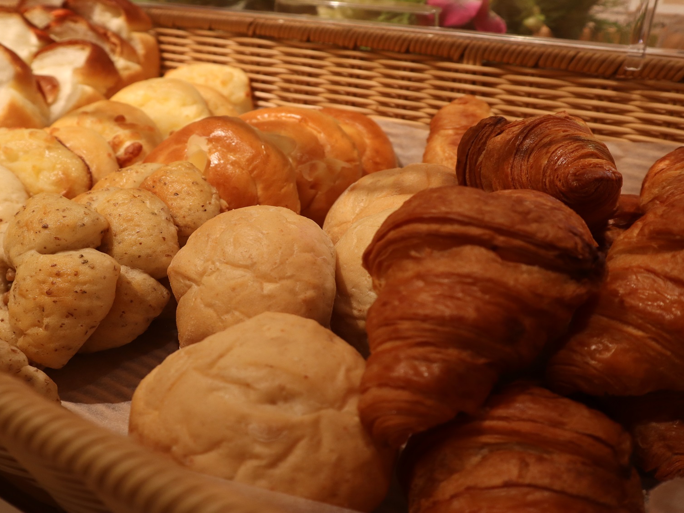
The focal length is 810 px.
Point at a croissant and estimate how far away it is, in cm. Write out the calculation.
Location: (464, 299)
Opposite edges: (362, 422), (552, 199)
Apparent span = sqrt((552 - 362)^2 + (422 - 199)^2) = 293 px
Actual span: about 9.2 cm
Distance = focal length * actual span / apparent span = 810 * 9.2 / 293 = 25.4 cm
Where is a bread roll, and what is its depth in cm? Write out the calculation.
Location: (266, 412)
Opposite edges: (146, 376), (391, 454)
Apparent span = sqrt((391 - 146)^2 + (454 - 376)^2) = 257 px
Actual span: about 8.4 cm
Distance = focal length * actual span / apparent span = 810 * 8.4 / 257 = 26.5 cm
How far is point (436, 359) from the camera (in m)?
0.25
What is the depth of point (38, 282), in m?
0.35
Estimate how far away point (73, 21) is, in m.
0.64
